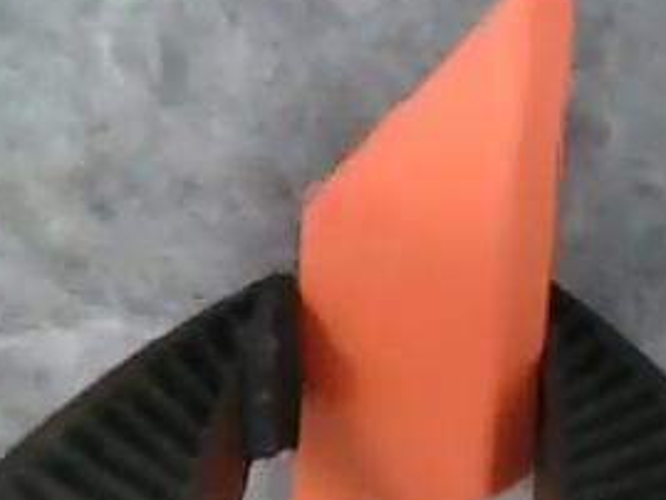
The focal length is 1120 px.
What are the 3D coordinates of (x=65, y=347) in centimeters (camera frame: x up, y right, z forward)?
(-1.1, -2.9, 12.5)

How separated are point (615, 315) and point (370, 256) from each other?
0.030 m

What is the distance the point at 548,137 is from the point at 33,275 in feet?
0.186

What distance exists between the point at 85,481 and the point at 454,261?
0.131 ft

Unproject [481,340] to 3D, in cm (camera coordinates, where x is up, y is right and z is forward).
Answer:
(-0.9, 1.5, 11.2)

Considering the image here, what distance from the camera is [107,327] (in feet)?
0.409

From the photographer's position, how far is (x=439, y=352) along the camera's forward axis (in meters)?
0.114

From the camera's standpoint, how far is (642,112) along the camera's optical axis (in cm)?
11.9

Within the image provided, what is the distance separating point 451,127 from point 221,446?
3.7 cm

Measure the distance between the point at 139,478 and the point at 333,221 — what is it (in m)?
0.034

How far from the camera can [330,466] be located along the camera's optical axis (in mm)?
122

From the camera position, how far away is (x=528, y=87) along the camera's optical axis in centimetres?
10.5

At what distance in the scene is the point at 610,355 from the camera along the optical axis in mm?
112

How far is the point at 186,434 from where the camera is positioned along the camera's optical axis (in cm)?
10.2

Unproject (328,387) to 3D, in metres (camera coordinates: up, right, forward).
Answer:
(-0.014, -0.001, 0.120)

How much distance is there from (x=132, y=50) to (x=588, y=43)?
0.048 meters

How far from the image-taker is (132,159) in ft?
0.390

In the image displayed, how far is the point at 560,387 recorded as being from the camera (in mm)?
109
